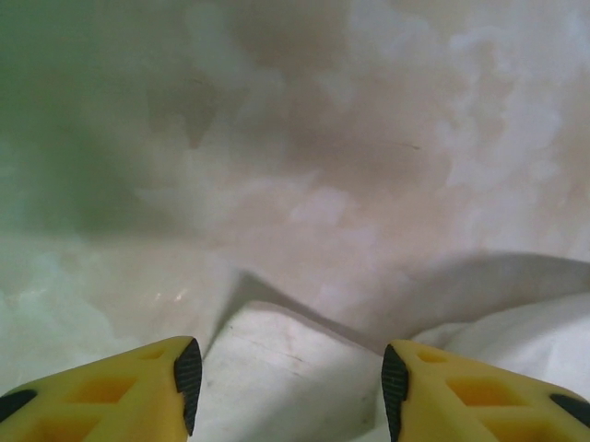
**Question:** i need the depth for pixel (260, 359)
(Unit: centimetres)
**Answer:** 13.6 centimetres

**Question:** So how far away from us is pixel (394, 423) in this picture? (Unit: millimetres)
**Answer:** 86 millimetres

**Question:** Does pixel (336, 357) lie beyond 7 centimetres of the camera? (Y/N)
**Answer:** Y

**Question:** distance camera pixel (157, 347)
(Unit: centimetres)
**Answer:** 8.4 centimetres

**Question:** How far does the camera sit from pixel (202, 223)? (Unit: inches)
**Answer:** 4.7 inches

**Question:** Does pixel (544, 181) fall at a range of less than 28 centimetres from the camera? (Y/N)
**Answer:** Y

